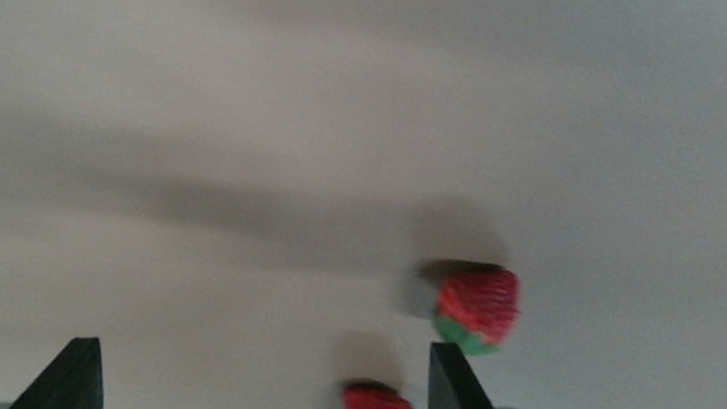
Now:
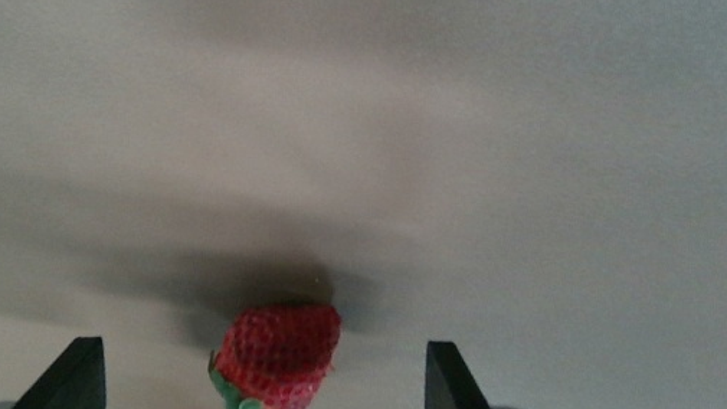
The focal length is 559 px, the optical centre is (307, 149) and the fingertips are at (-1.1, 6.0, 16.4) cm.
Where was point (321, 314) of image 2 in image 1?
[509, 276]
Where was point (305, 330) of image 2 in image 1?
[502, 286]
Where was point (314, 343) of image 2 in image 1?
[510, 295]
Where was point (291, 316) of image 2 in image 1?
[490, 277]
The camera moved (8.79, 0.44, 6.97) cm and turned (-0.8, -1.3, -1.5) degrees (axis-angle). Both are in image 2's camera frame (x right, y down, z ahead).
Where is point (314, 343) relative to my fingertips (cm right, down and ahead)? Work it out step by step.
Match in image 1: (510, 295)
Lens distortion: small
Without the rotation = (510, 295) rotated by (0.8, 1.3, 1.5) degrees = (520, 293)
Disparity in x = 520 - 314 = 206 px
Pixels from centre = 520 - 307 = 213 px
Depth = (focal length × move right - pixels from centre × move ahead) / disparity = (559 × 8.79 - 213 × 6.97) / 206 = (4913.61 - 1484.61) / 206 = 3429 / 206 = 16.6 cm
Right of the camera = (x - centre x) × depth / focal length = (314 - 307) × 16.6 / 559 = 0.2 cm
Down from the camera = (y - centre y) × depth / focal length = (343 - 149) × 16.6 / 559 = 5.8 cm
From the fingertips = (right, down, depth) - fingertips = (0.2, 5.8, 16.6) - (-1.1, 6.0, 16.4) = (1.3, -0.2, 0.2) cm
Would the fingertips close on that exact spot? yes
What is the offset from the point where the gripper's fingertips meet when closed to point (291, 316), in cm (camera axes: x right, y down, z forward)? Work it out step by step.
Match in image 1: (490, 277)
Lens distortion: small
Without the rotation = (490, 277) rotated by (0.8, 1.3, 1.5) degrees = (500, 275)
Disparity in x = 500 - 291 = 209 px
Pixels from centre = 500 - 307 = 193 px
Depth = (focal length × move right - pixels from centre × move ahead) / disparity = (559 × 8.79 - 193 × 6.97) / 209 = (4913.61 - 1345.21) / 209 = 3568.4 / 209 = 17.1 cm
Right of the camera = (x - centre x) × depth / focal length = (291 - 307) × 17.1 / 559 = -0.5 cm
Down from the camera = (y - centre y) × depth / focal length = (316 - 149) × 17.1 / 559 = 5.1 cm
From the fingertips = (right, down, depth) - fingertips = (-0.5, 5.1, 17.1) - (-1.1, 6.0, 16.4) = (0.6, -0.9, 0.7) cm
Would the fingertips close on that exact spot? maybe
